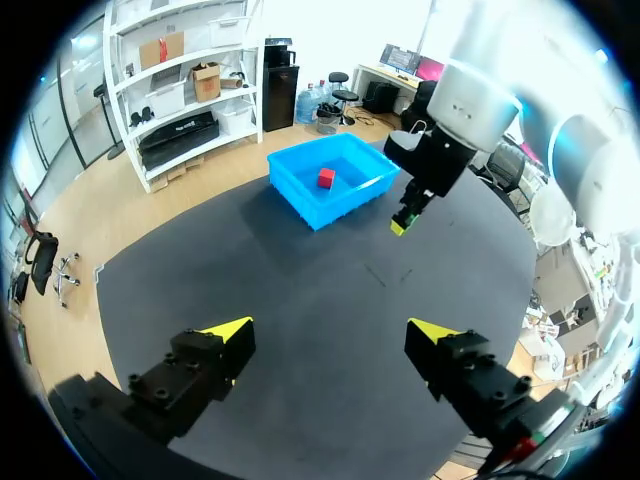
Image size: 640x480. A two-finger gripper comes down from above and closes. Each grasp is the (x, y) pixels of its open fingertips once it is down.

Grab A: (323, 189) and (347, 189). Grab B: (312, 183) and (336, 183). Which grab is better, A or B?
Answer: B

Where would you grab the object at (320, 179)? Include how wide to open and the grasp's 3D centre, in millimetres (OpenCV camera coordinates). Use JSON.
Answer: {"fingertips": [[313, 188], [335, 178]], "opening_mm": 63, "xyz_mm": [-10, -132, 437]}

